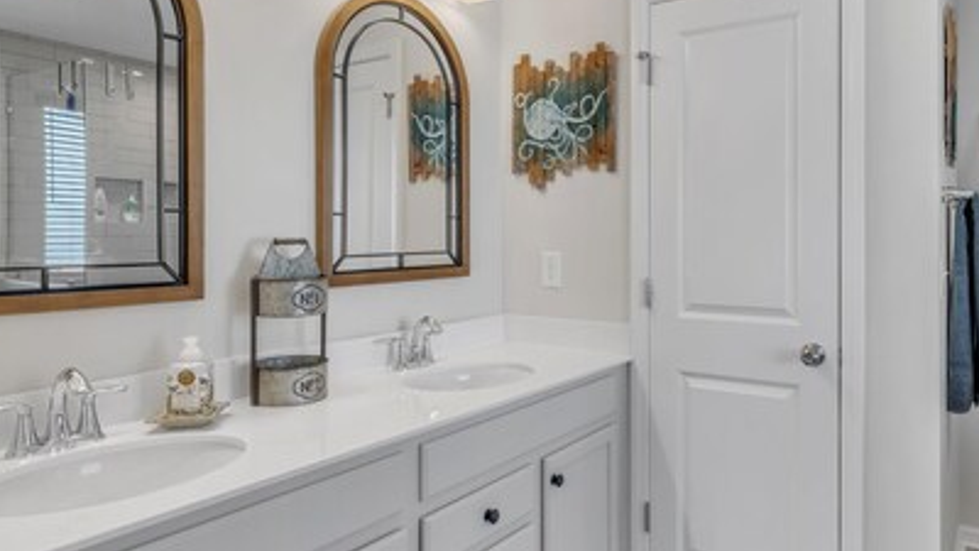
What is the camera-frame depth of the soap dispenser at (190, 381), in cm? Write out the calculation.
Edge pixels: (190, 336), (190, 416)
True size across the view ≈ 17.4 cm
Size in pixels = 416 − 336 = 80 px
Focal length ≈ 690 px
Distance = focal length × true size / size in pixels = 690 × 17.4 / 80 = 150.1 cm
